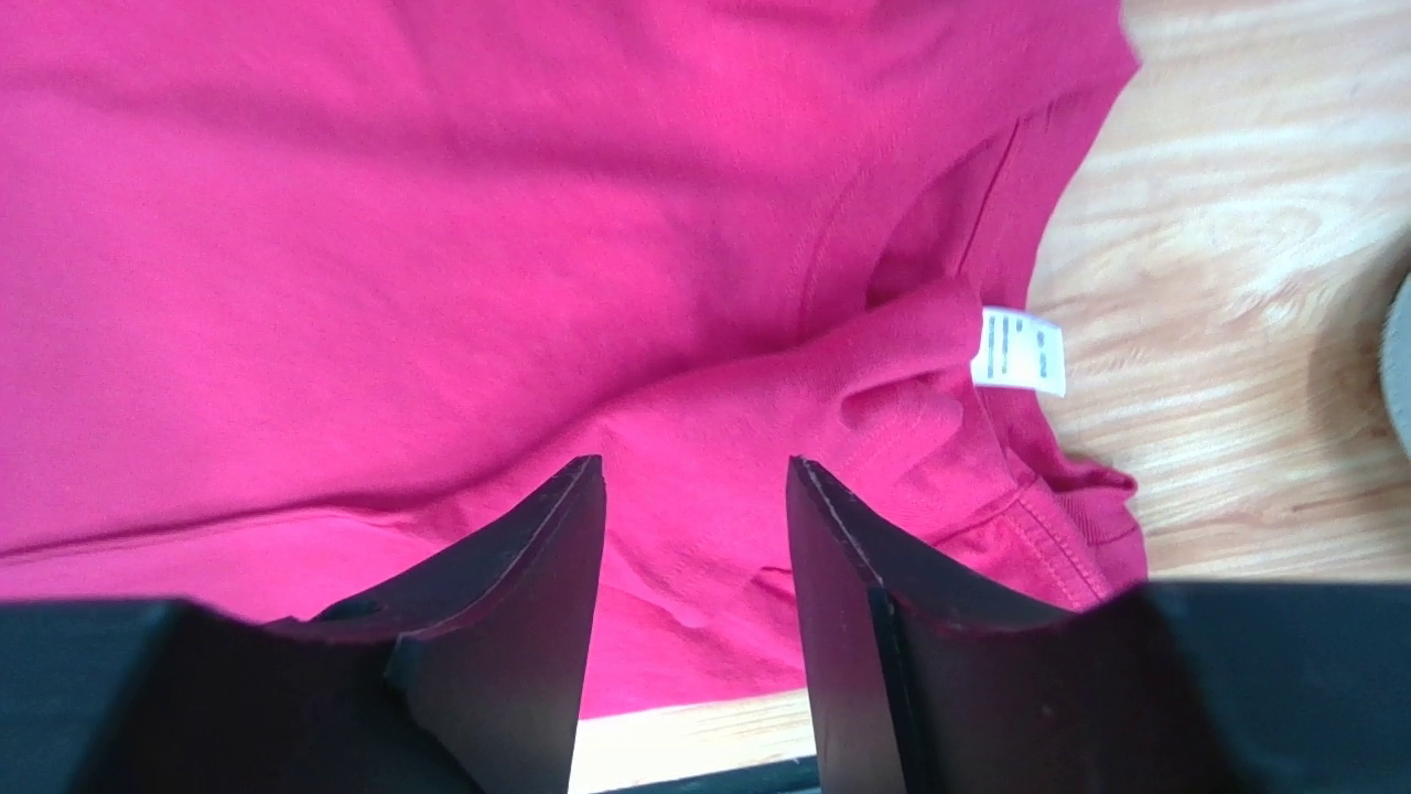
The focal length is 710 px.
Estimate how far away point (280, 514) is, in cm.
25.1
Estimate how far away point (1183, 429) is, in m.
0.243
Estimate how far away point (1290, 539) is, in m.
0.256
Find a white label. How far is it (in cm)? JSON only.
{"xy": [1018, 352], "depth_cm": 21.8}
